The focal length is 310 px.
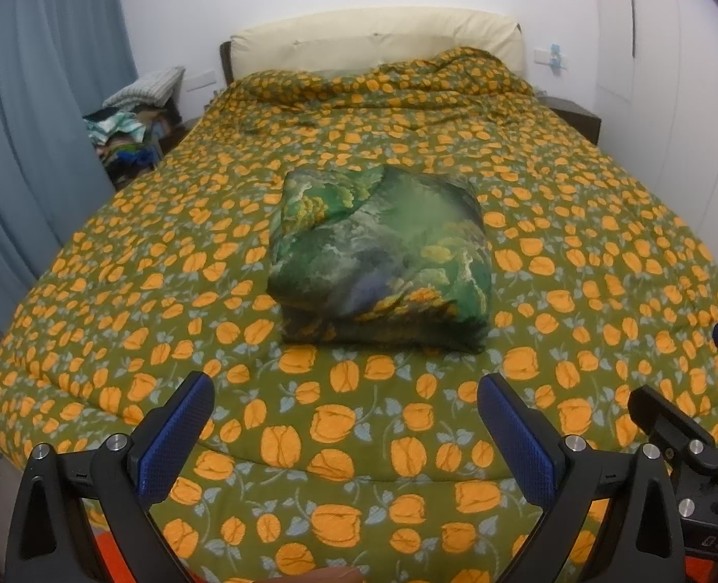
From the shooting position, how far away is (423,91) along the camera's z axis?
112.6cm

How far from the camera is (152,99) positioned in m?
1.362

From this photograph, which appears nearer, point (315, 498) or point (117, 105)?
point (315, 498)

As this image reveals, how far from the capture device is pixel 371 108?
3.673ft

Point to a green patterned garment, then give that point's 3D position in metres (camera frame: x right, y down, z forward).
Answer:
(382,254), at (0.026, -0.040, 0.338)

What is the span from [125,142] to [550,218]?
2.109 meters

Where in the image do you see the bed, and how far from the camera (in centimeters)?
(92, 315), 45.8 centimeters

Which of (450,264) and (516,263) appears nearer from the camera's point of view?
(450,264)

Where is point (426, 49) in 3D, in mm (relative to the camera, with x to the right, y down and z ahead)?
(368, -1247, 1233)

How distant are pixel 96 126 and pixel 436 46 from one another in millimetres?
1949

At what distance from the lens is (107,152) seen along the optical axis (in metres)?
1.265

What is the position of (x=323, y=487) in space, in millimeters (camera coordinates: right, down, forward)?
(-34, 200, 272)

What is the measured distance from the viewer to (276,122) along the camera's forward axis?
1.134 meters

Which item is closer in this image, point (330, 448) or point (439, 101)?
point (330, 448)

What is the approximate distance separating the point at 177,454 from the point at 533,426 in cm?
10.1

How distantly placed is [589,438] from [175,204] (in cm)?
100.1

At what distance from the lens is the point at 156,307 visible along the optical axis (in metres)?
0.464

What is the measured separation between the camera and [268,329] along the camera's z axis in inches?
16.47

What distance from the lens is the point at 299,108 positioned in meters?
1.192
